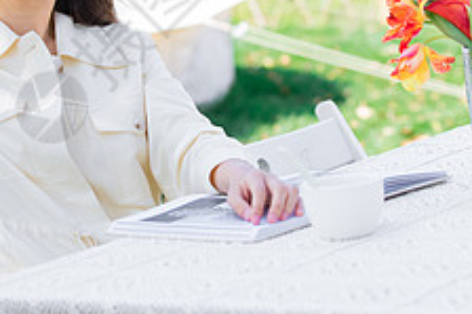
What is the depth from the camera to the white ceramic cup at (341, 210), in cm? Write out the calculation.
Edges: (301, 202), (384, 202)
Real size across the line of sight ≈ 9.9 cm
Apparent size = 384 − 301 = 83 px
Focal length ≈ 1200 px
Depth = focal length × real size ÷ apparent size = 1200 × 9.9 ÷ 83 = 143.1 cm
